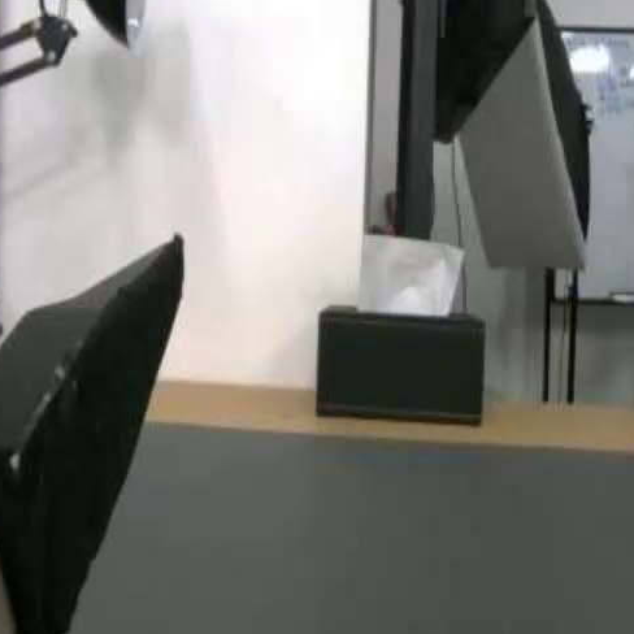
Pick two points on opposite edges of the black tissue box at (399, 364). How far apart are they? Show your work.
Actual size ≈ 19.6 cm
Edges: (319, 360), (484, 370)
Size in pixels = √((484 - 319)² + (370 - 360)²) = 165 px
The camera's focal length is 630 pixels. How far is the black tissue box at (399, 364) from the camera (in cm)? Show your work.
Distance = focal length · actual size / size in pixels = 630 · 19.6 / 165 = 74.8 cm
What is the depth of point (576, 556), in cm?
40.9
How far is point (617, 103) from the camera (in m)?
2.93
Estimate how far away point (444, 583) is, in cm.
37.1
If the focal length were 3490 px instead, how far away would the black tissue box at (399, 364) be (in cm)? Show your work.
Distance = focal length · actual size / size in pixels = 3490 · 19.6 / 165 = 414.6 cm
